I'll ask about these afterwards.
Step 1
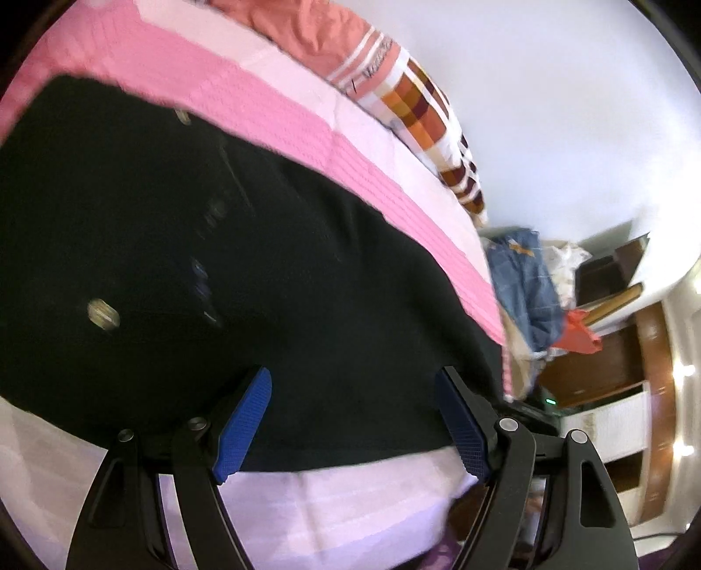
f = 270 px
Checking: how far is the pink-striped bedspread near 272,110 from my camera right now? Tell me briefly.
235mm or so.
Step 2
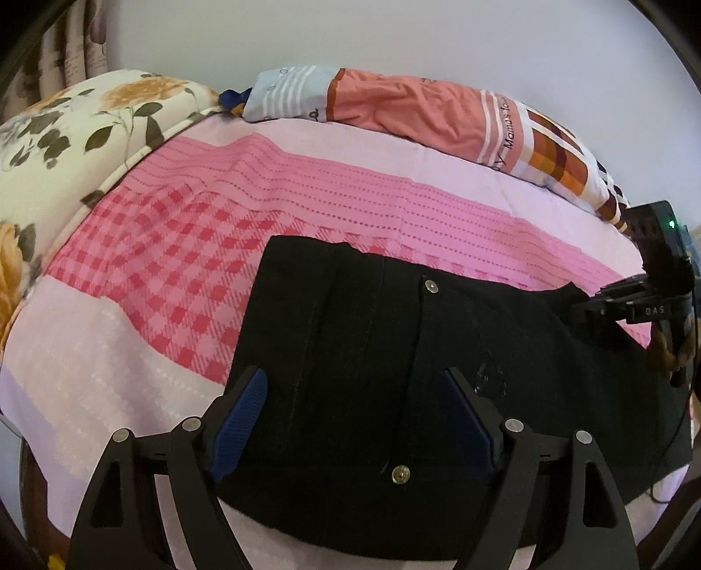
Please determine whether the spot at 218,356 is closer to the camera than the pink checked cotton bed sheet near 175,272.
yes
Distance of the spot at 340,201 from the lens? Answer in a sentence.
The camera is 272mm from the spot at 340,201.
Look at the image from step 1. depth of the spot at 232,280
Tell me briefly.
136mm or so.
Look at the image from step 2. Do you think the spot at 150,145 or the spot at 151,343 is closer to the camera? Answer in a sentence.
That would be the spot at 151,343.
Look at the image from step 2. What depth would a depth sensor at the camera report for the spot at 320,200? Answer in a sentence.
I'd say 268mm.
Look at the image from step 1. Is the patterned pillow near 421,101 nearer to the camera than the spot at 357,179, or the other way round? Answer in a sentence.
It's the spot at 357,179.
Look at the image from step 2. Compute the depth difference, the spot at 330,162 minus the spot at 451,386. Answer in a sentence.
The gap is 224mm.
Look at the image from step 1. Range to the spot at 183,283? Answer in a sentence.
That's 115mm.
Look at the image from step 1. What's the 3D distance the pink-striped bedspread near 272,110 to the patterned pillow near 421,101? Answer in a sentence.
It comes to 336mm.
